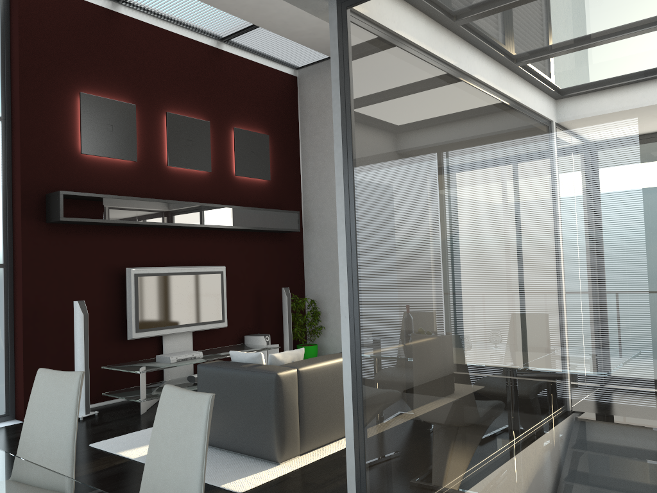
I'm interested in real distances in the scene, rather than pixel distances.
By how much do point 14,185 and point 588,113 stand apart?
5.59 meters

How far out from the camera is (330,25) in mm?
2815

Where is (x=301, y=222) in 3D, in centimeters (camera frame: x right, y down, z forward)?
(-42, -38, 899)

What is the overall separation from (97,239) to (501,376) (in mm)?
5236

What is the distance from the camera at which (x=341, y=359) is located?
4.63m

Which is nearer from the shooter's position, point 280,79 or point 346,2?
point 346,2

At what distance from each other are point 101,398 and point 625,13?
6.06m

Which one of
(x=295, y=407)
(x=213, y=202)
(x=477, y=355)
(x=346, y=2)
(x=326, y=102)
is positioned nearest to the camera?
(x=477, y=355)

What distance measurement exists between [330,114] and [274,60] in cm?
119

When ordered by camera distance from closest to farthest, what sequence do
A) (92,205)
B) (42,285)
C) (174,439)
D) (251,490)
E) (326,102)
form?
(174,439)
(251,490)
(42,285)
(92,205)
(326,102)

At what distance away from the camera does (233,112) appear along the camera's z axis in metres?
8.00

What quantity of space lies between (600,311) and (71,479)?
1.87 m

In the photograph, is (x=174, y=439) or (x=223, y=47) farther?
(x=223, y=47)

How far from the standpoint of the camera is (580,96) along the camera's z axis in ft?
6.81

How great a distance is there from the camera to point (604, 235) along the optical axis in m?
2.02

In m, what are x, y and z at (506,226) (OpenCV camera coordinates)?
(0.70, -0.08, 2.25)

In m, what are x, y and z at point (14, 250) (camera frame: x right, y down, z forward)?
(-3.20, 0.04, 5.79)

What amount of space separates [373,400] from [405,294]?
53cm

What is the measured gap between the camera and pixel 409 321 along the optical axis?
8.27 ft

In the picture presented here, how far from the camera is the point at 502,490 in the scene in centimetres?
225

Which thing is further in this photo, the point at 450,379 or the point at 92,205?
the point at 92,205

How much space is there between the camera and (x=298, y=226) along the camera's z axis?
847 centimetres

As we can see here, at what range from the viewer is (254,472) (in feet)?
12.8
